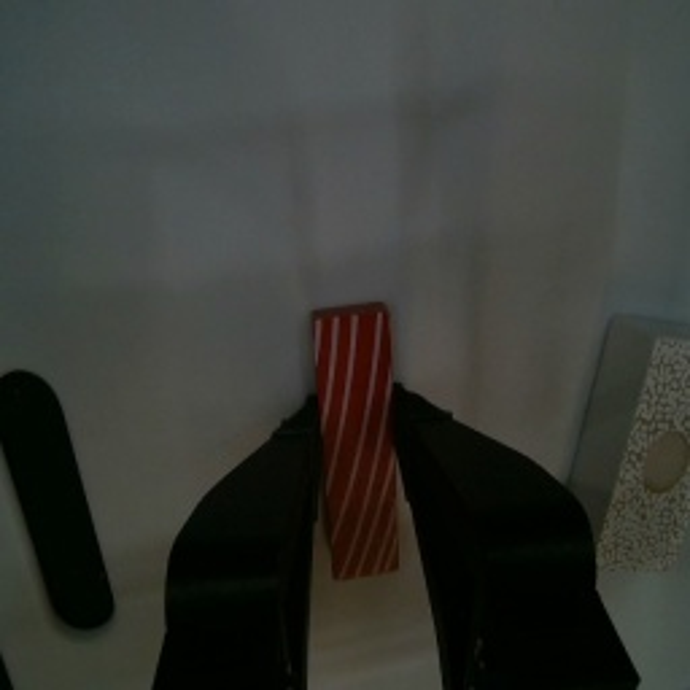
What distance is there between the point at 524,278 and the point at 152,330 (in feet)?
0.351

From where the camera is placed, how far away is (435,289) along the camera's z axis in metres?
0.122

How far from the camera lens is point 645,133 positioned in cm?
11.7

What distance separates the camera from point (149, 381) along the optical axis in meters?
0.120

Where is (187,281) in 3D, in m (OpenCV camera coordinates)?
(-0.043, -0.014, 0.114)

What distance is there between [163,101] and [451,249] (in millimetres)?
80

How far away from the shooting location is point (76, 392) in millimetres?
119

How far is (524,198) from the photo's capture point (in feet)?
0.388

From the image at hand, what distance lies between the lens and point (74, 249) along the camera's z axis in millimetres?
110

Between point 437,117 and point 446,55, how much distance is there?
0.011 m

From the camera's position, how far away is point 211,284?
115 millimetres

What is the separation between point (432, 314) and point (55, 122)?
0.343 ft

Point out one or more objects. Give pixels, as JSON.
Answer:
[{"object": "salmon", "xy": [351, 435]}]

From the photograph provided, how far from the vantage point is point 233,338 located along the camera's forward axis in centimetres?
11.9

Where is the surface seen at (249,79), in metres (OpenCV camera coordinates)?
(-0.024, -0.050, 0.103)
